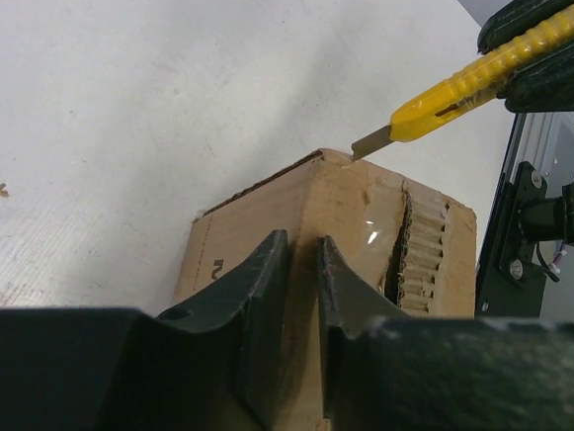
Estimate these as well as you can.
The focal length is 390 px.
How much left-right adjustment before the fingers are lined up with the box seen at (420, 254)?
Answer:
2.1 inches to the right.
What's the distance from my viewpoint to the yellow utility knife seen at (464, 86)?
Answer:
5.0 inches.
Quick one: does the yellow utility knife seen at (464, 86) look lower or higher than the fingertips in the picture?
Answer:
Higher.
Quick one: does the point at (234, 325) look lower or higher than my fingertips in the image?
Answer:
Lower.
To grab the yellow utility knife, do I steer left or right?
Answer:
Right.
